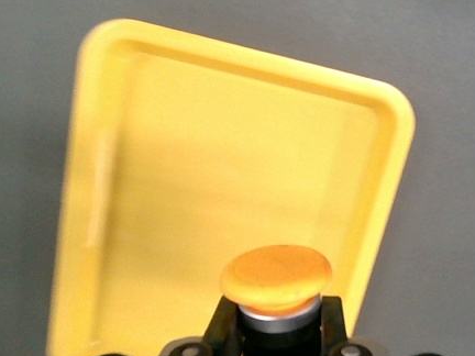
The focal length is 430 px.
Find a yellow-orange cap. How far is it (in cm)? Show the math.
Position in the image: (271, 279)
Edges: (220, 280), (329, 280)
Size in pixels = 329 - 220 = 109 px
True size: about 3.8 cm
Depth = focal length * true size / size in pixels = 430 * 3.8 / 109 = 15.0 cm
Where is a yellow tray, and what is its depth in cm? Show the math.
Position in the image: (214, 149)
Edges: (62, 192), (382, 231)
Size in pixels = sqrt((382 - 62)^2 + (231 - 192)^2) = 322 px
True size: about 26.9 cm
Depth = focal length * true size / size in pixels = 430 * 26.9 / 322 = 35.9 cm
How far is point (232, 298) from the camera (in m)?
0.143
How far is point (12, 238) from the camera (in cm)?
38.6
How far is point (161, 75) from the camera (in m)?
0.353
